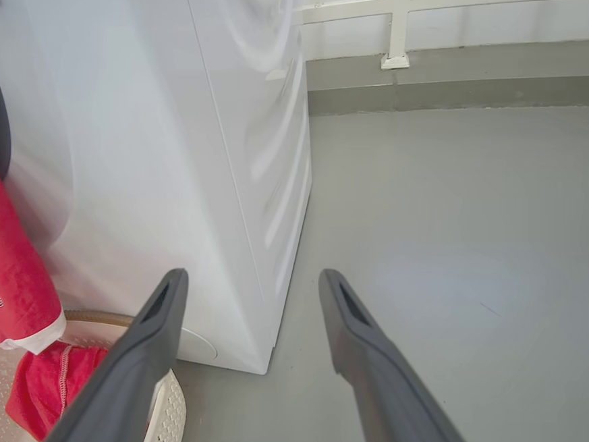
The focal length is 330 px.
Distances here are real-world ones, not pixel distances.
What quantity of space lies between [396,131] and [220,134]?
2.591 feet

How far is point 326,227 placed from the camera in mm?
693

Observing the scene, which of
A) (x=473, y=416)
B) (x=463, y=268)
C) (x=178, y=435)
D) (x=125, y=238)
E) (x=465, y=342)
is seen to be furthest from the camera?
(x=463, y=268)

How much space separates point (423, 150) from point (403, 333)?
51.7 centimetres

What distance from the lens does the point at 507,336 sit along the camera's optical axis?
0.498 m

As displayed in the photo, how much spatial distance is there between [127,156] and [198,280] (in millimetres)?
133

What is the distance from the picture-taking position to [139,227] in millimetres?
259

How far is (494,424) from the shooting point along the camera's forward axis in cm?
41.1

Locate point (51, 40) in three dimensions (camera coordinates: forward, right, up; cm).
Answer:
(16.7, -13.1, 9.9)

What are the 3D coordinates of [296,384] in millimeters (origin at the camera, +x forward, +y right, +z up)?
(453, 3, -232)

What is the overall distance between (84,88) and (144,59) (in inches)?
1.84

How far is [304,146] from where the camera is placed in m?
0.669

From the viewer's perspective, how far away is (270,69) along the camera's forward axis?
382 millimetres

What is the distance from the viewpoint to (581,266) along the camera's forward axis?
1.906 feet

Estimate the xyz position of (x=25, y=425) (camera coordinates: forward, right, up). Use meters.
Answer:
(0.313, -0.309, -0.236)

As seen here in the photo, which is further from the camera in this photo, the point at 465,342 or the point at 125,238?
the point at 465,342

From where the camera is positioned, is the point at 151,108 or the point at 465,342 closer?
the point at 151,108

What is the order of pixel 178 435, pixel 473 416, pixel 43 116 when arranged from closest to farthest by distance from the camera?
pixel 43 116 → pixel 178 435 → pixel 473 416

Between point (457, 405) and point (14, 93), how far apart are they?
0.564 m

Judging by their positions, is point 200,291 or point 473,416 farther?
point 473,416

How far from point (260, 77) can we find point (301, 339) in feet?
1.211

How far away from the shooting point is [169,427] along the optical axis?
337 millimetres

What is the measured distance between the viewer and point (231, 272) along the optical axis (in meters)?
0.291
